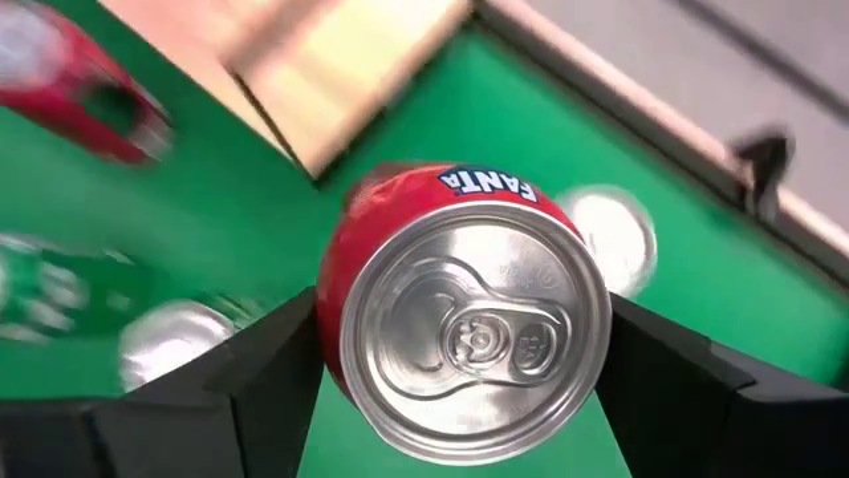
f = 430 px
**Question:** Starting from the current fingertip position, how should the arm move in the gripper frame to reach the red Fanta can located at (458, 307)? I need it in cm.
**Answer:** left by 0.4 cm, up by 1.4 cm, back by 2.4 cm

